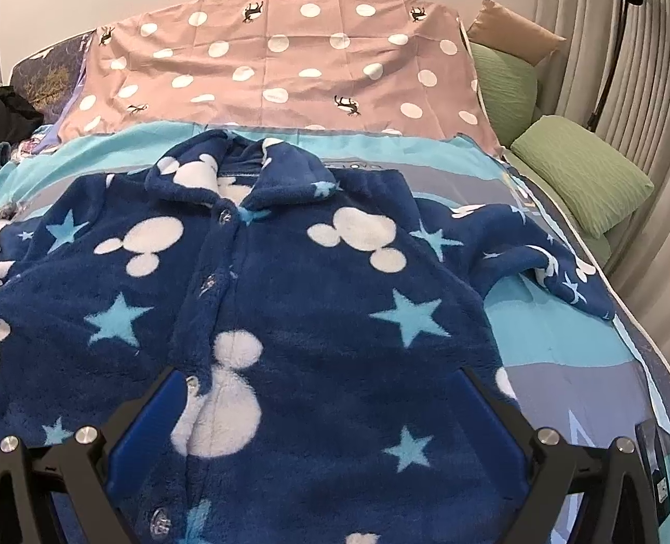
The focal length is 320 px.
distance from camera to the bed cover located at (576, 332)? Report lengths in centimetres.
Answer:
~29.0 centimeters
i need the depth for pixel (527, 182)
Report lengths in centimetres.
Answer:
~69.2 centimeters
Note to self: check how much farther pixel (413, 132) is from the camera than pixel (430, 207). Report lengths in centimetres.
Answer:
~44.9 centimeters
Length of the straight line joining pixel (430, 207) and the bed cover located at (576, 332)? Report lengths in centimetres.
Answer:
~23.1 centimeters
